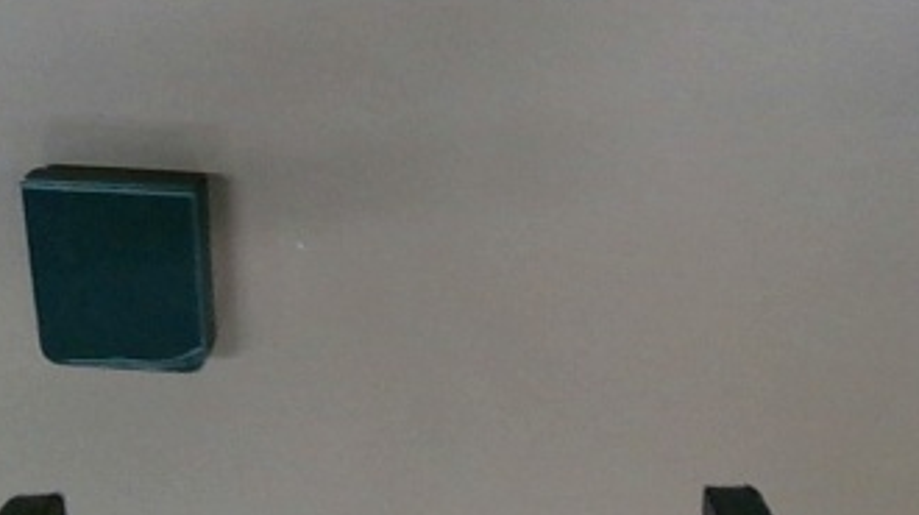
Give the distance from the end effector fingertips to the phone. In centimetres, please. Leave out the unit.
29.5
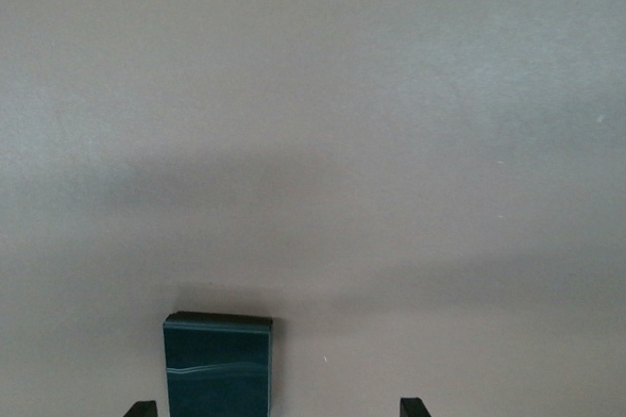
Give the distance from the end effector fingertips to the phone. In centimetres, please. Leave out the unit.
12.3
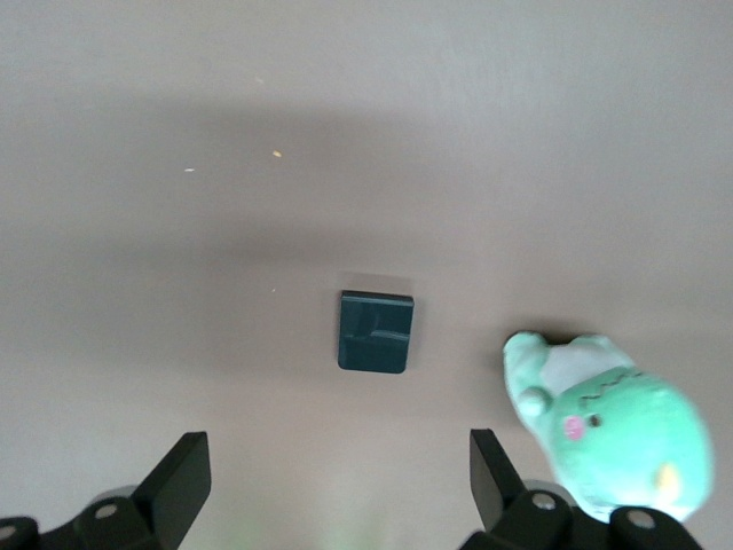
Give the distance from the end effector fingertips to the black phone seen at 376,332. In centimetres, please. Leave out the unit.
28.2
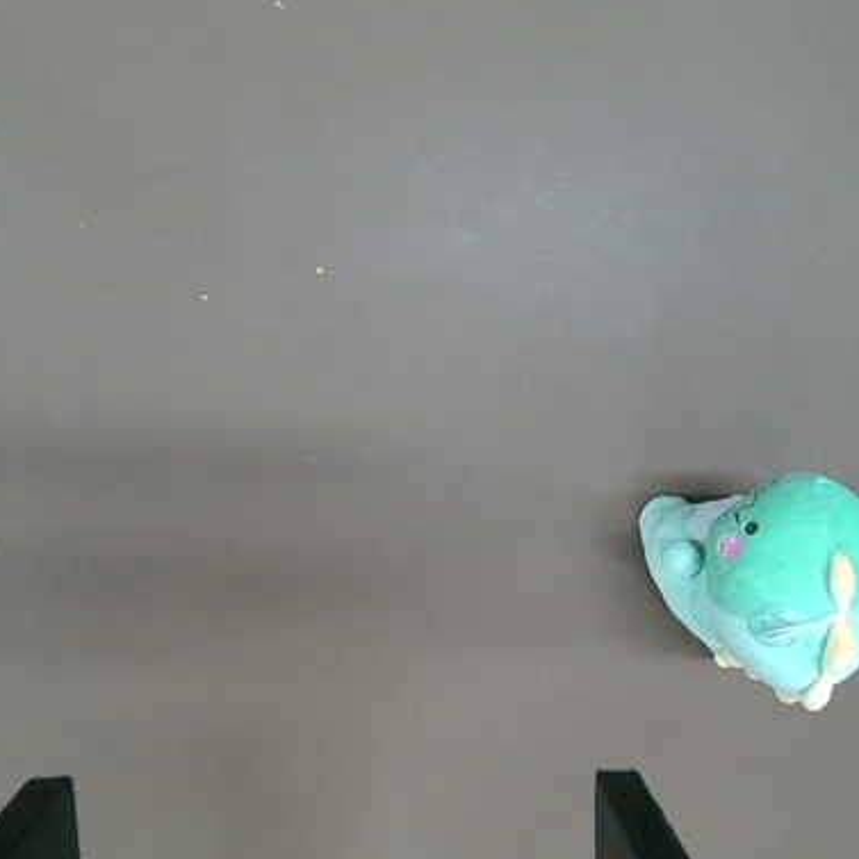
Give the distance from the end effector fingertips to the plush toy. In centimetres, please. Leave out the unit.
38.5
